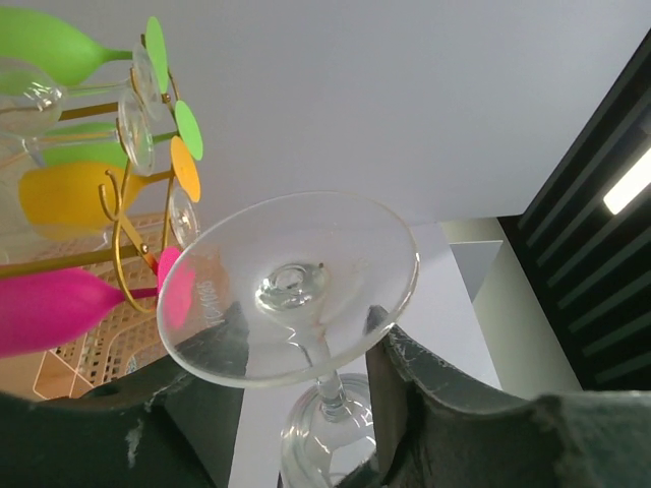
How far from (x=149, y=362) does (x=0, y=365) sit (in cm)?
33.4

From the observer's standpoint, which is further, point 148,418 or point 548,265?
point 548,265

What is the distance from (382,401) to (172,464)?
5.4cm

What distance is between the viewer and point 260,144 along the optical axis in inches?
33.34

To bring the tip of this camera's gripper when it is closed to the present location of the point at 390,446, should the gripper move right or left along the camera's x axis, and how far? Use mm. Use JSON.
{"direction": "right", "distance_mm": 22}

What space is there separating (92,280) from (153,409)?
13.01 inches

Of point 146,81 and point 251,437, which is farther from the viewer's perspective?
point 251,437

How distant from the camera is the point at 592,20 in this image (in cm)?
70.5

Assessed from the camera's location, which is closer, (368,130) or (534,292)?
(368,130)

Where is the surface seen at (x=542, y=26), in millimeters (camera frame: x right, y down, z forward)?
(381, -396, 702)

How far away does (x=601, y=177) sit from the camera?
1899 millimetres

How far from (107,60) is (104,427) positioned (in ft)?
1.56

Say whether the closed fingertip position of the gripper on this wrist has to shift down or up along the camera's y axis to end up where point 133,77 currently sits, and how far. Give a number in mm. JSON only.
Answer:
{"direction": "up", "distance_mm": 174}

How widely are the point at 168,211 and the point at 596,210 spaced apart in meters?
2.18

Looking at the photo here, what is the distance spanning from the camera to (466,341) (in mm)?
1008

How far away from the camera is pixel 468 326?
1.03 metres

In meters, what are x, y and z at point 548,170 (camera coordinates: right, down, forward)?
(0.581, -0.206, 1.045)

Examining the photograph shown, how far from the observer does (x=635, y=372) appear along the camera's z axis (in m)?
1.89

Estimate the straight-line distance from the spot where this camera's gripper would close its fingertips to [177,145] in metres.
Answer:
0.36

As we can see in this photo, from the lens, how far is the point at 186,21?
2.035 ft

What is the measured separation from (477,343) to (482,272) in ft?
2.03

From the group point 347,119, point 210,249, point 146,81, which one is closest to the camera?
point 210,249

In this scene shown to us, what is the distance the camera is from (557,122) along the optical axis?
0.91 meters

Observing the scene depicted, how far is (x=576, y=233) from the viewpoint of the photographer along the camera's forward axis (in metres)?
2.12

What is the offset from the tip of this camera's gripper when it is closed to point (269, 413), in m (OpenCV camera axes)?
(-0.132, 0.353, 0.751)

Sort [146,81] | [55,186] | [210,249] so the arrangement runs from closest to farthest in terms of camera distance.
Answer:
[210,249], [146,81], [55,186]

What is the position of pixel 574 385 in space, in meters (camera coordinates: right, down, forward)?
(1.368, 0.777, 2.198)
